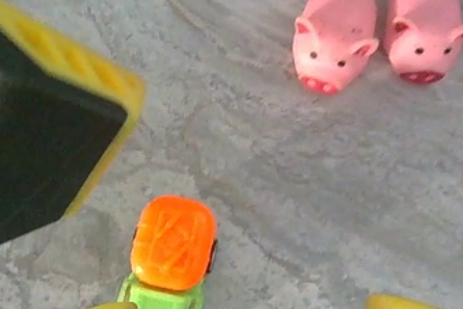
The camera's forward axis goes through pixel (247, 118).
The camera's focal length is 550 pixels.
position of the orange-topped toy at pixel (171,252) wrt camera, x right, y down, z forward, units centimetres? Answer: (-2.4, 4.2, 17.4)
